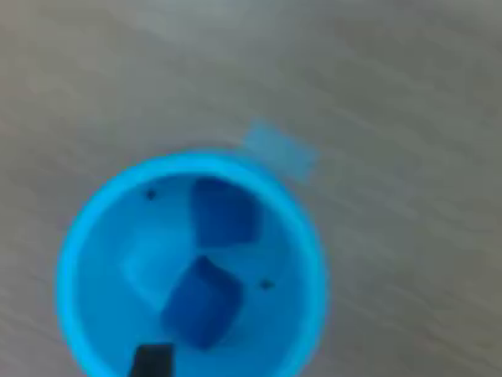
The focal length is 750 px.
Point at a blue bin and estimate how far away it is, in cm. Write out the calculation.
Pixel: (93, 227)
Edges: (58, 259), (324, 259)
Apparent span = 324 - 58 = 266 px
Real span ~ 9.6 cm
Depth = focal length * real span / apparent span = 750 * 9.6 / 266 = 27.1 cm
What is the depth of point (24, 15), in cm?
33.9
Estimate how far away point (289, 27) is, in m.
0.333
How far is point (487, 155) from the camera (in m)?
0.335
